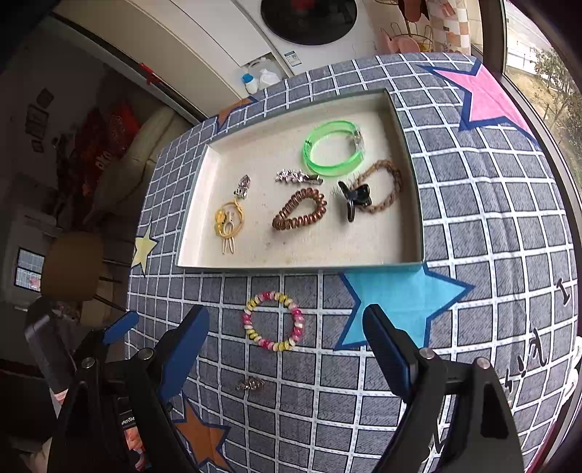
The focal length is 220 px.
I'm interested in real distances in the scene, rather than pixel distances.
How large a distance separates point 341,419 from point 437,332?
12.1cm

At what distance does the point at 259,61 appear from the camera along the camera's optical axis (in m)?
1.027

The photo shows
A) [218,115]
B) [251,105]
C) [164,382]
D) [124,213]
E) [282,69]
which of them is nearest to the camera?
[164,382]

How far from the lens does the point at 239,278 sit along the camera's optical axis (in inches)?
10.44

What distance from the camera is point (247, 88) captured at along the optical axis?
1.080m

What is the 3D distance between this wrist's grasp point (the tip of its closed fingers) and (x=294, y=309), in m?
0.091

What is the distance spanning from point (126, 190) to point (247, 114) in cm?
118.3

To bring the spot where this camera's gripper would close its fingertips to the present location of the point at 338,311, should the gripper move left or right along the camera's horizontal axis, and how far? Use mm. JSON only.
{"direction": "right", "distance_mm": 49}

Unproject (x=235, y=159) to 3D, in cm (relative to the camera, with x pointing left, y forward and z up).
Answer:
(7.8, 32.8, 14.1)

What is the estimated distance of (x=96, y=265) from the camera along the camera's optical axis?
1.093 meters

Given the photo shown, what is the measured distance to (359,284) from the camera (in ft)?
0.647

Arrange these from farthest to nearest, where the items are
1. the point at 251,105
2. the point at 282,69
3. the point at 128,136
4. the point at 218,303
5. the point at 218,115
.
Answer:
the point at 128,136, the point at 282,69, the point at 218,115, the point at 251,105, the point at 218,303

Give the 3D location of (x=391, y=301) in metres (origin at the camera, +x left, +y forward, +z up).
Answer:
(-0.094, 0.179, -0.047)

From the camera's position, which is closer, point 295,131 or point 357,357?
point 357,357

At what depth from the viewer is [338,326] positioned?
19.6 centimetres

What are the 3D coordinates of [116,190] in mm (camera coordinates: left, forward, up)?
(1045, 1073, 361)

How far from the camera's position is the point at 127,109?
40.75 inches

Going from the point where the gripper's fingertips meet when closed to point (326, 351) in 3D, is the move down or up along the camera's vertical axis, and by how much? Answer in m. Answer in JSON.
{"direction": "down", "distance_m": 0.061}

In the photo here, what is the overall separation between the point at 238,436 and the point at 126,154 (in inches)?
53.03

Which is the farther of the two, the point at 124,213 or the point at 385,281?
the point at 124,213

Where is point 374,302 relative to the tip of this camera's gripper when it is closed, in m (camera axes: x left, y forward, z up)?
(-0.079, 0.057, -0.012)

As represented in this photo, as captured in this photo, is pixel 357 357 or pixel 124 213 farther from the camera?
pixel 124 213

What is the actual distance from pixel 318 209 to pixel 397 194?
0.269 ft

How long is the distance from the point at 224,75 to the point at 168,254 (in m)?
1.084

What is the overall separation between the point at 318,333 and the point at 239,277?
116mm

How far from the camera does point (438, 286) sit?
16.1 cm

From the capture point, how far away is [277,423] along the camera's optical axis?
0.192m
